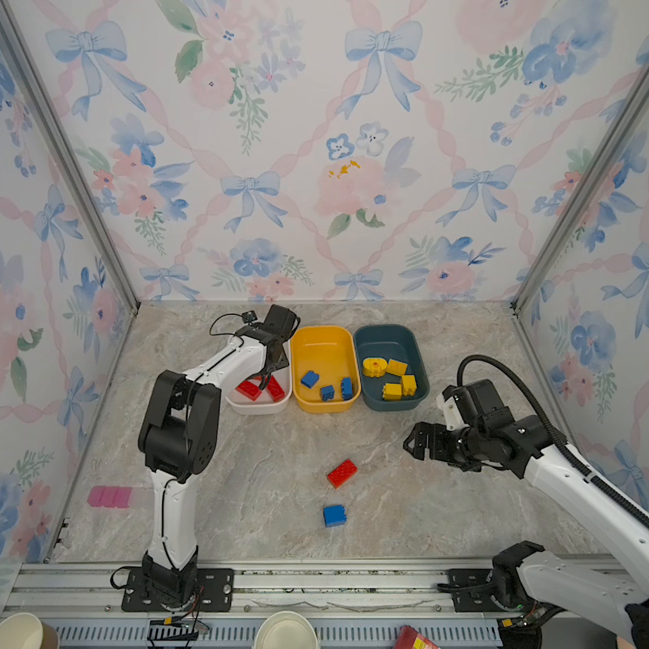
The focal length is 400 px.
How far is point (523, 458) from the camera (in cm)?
54.6
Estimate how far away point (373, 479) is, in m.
0.89
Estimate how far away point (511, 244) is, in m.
1.11
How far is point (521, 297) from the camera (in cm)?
122.4
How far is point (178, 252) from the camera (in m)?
1.13
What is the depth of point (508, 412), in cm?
62.9
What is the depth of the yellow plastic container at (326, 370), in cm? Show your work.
Edges: (326, 325), (326, 415)
Physical size ≈ 23.8 cm
Apparent size = 415 - 325 = 90 px
Depth = focal length · physical size / apparent size = 400 · 23.8 / 90 = 105.8 cm
